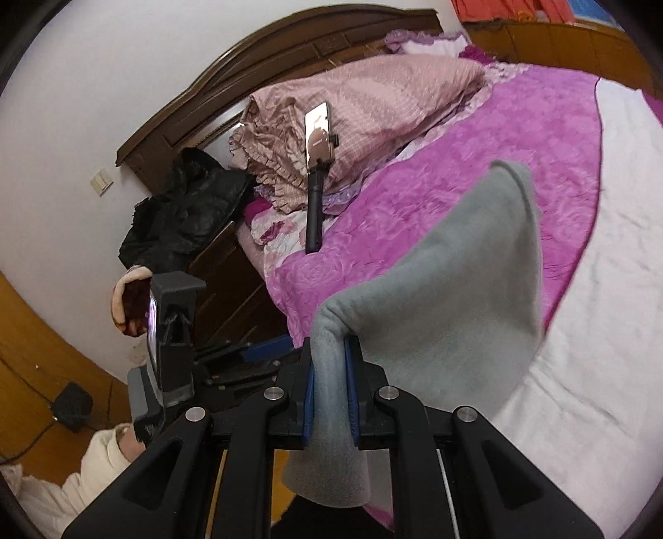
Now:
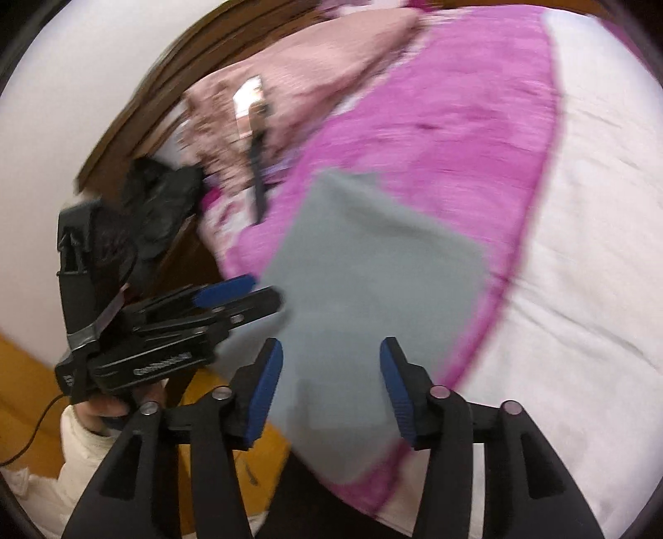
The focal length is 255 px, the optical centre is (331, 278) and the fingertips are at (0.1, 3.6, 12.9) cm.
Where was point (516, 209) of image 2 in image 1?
[548, 298]
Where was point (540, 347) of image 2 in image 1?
[544, 409]
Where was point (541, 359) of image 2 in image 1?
[544, 417]
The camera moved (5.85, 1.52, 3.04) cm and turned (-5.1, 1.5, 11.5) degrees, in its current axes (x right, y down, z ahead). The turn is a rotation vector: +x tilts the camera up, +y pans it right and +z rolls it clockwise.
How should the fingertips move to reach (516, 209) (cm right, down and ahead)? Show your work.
In image 1: (548, 298)
Lens distortion: too large to triangulate
Estimated depth ≈ 16.1 cm
Right of the camera ≈ 15.0 cm
Down from the camera ≈ -5.6 cm
From the fingertips = (right, down, depth) − fingertips = (15.0, -5.6, 16.1) − (0.1, 3.6, 12.9) = (14.9, -9.2, 3.2) cm
Between the fingers? no
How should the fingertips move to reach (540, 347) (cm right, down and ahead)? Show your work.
In image 1: (544, 409)
Lens distortion: too large to triangulate
Estimated depth ≈ 11.2 cm
Right of the camera ≈ 12.7 cm
Down from the camera ≈ 4.2 cm
From the fingertips = (right, down, depth) − fingertips = (12.7, 4.2, 11.2) − (0.1, 3.6, 12.9) = (12.6, 0.6, -1.7) cm
Between the fingers? no
